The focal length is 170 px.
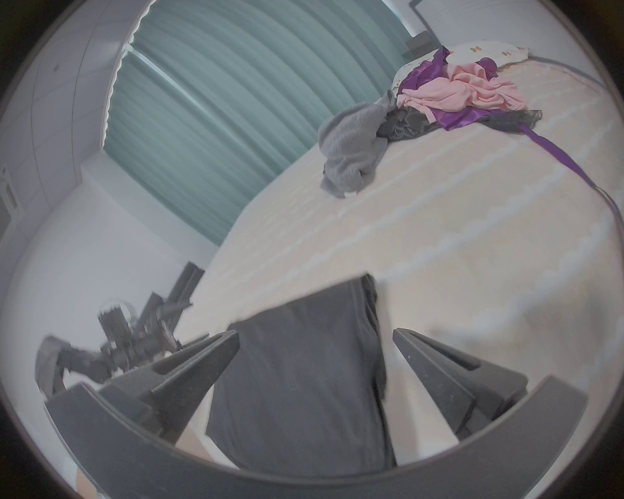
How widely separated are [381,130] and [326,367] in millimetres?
439

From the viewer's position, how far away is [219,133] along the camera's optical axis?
4.209 feet

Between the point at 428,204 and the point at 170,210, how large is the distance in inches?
116.58

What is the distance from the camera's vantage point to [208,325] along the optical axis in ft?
1.424

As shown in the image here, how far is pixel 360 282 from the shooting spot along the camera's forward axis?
0.160m

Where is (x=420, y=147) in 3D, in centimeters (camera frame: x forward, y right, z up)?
(24.3, 19.4, 18.2)

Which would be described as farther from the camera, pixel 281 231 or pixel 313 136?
pixel 313 136

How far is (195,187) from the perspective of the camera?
1.759 m

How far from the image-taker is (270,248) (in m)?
0.424

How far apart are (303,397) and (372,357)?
0.075 meters

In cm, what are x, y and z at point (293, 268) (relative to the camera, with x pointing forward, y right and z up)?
(29.1, -3.1, -3.3)

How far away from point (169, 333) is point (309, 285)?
0.291m

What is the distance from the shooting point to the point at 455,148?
18.2cm

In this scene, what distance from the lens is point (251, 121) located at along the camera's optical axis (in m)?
1.212

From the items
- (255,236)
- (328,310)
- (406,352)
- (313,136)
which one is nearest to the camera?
(406,352)

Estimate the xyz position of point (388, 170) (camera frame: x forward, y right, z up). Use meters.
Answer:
(0.269, 0.136, 0.141)

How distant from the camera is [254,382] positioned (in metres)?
0.170

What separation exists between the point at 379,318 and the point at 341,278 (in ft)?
0.237

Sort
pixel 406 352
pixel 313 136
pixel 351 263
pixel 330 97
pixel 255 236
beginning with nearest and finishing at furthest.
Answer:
1. pixel 406 352
2. pixel 351 263
3. pixel 255 236
4. pixel 330 97
5. pixel 313 136

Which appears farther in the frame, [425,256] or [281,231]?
[281,231]

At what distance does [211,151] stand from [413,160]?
6.185 ft

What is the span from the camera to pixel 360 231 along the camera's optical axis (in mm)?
228

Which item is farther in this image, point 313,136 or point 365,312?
point 313,136
